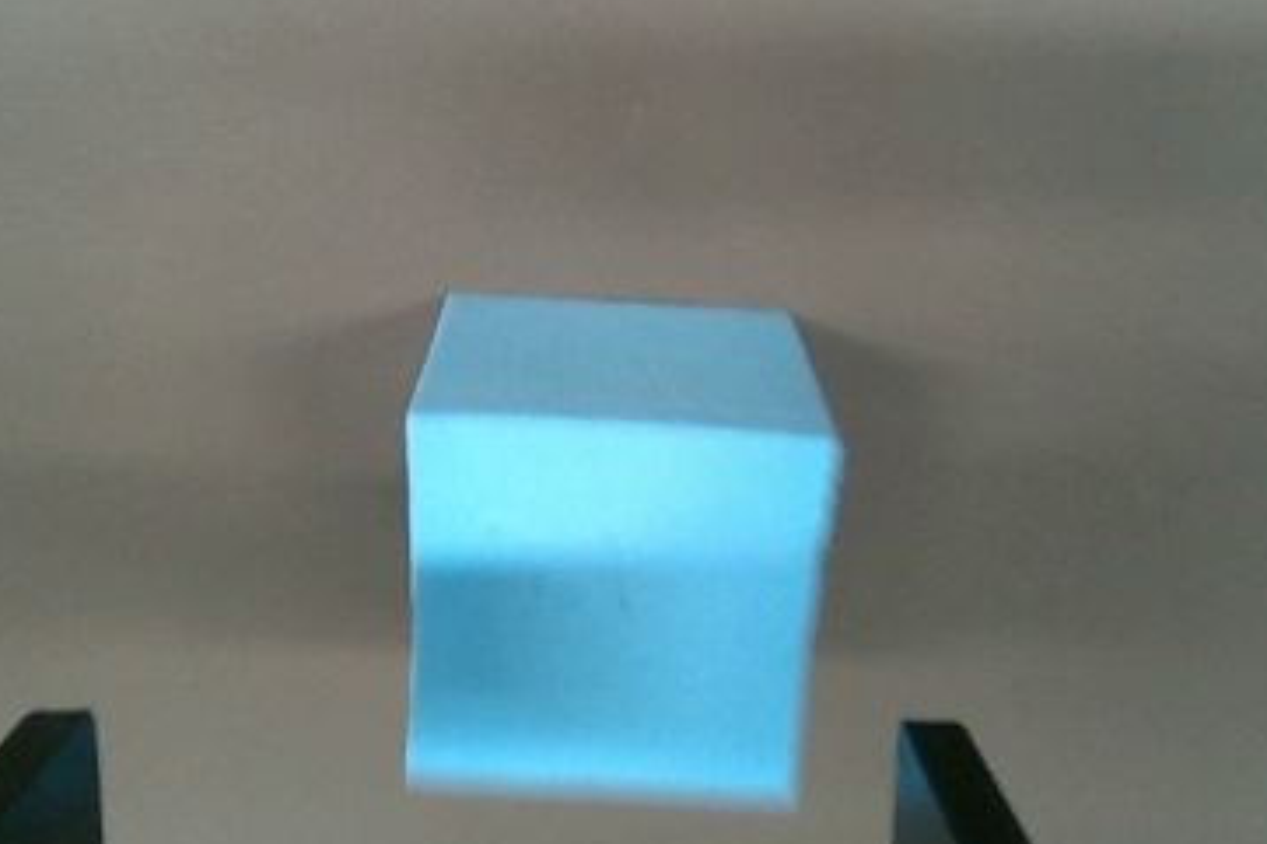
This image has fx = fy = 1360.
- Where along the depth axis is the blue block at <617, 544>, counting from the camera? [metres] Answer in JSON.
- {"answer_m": 0.195}
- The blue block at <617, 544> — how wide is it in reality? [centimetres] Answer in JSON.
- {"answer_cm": 6.0}
